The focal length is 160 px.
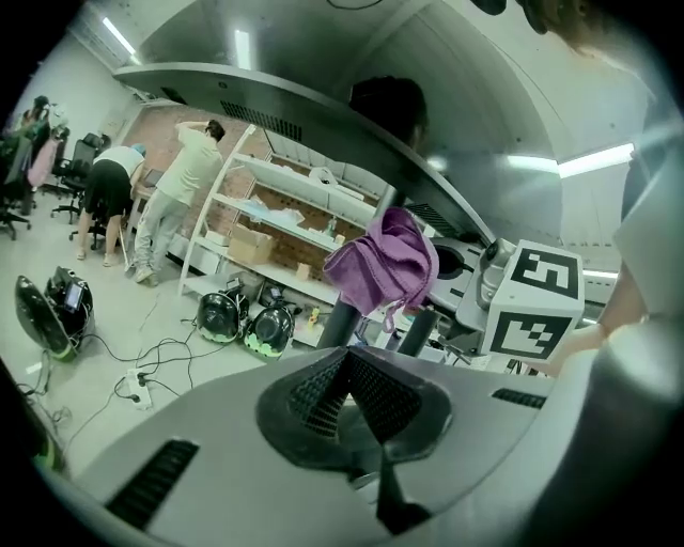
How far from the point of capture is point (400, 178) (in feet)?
0.533

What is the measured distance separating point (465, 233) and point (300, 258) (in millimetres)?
1900

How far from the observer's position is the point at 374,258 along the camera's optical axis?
15.2 cm

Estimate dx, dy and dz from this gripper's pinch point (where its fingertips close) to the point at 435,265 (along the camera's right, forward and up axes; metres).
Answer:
(0.075, 0.023, 0.056)

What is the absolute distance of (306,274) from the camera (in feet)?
4.919

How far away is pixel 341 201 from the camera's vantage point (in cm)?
140.6

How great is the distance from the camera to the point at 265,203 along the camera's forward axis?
1.844 m

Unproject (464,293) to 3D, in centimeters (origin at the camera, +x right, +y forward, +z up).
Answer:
(11.2, 12.8, -2.3)

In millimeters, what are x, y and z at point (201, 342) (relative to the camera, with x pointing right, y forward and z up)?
(-1019, 879, -531)

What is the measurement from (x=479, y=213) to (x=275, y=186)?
2.143m

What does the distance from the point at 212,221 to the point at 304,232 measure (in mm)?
1583

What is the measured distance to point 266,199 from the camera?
1841 mm

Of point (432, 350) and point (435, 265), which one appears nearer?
point (435, 265)

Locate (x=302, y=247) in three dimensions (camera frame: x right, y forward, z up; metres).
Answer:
(-0.497, 1.951, 0.268)

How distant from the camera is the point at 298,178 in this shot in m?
1.262

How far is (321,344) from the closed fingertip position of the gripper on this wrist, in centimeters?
17.9

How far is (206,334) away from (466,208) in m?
1.426

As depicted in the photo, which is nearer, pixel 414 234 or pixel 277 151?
pixel 414 234

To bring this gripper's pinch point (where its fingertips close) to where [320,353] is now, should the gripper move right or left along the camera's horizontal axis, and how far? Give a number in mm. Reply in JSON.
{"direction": "left", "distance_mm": 23}

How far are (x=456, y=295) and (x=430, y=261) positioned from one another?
0.139 ft

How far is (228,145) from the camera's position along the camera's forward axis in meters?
1.729

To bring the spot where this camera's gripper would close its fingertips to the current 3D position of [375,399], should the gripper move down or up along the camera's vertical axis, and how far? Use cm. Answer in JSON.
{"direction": "down", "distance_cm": 2.2}

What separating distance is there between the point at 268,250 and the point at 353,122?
1441 mm

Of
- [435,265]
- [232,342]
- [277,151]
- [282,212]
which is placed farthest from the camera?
[277,151]

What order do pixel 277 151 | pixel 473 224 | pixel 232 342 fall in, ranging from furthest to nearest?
pixel 277 151 > pixel 232 342 > pixel 473 224

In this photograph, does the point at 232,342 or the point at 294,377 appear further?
the point at 232,342

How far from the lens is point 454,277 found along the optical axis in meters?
0.142
